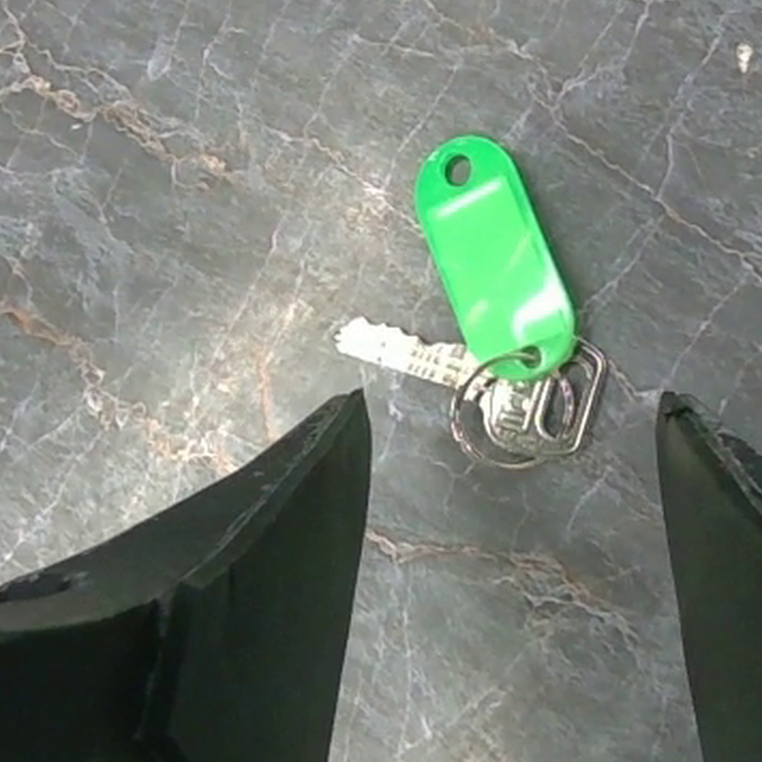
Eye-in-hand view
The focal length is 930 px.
The width across the green-headed key works out to 2.1 centimetres.
The depth of the green-headed key is 17.4 centimetres.
Lengthwise, the green-headed key comes in at around 4.8 centimetres.
